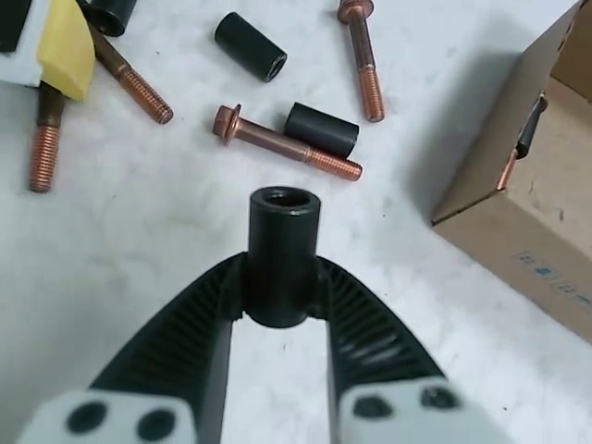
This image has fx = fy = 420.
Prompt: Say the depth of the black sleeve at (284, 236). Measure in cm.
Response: 11.3 cm

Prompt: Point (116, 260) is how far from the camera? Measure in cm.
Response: 16.8 cm

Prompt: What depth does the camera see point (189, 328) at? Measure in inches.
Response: 3.9 in

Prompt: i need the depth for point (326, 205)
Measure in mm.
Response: 196 mm

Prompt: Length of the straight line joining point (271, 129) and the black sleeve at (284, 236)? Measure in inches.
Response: 4.1 in

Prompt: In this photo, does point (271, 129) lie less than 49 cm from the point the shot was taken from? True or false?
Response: true

